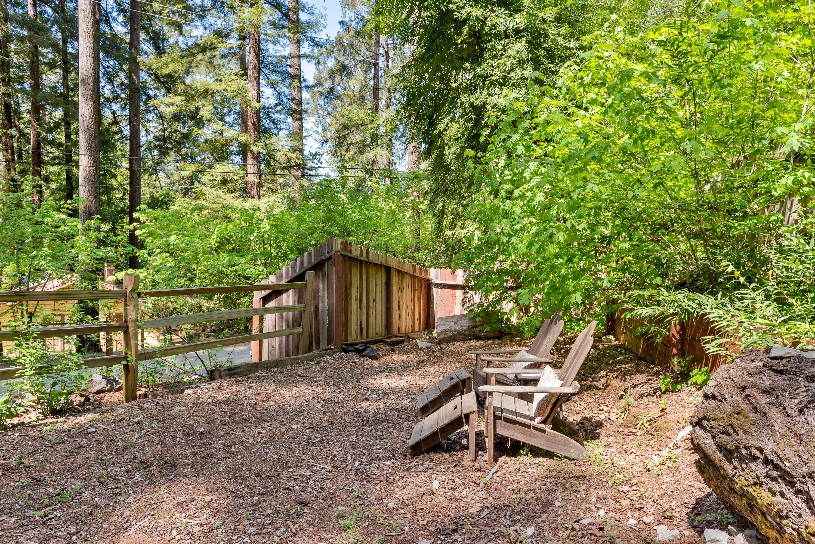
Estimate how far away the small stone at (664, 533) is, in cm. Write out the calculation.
Endpoints: (653, 528), (679, 532)
Actual size ≈ 13.4 cm
Apparent size = √((679 - 653)² + (532 - 528)²) = 26 px
Focal length ≈ 440 px
Depth = focal length × actual size / apparent size = 440 × 13.4 / 26 = 226.8 cm
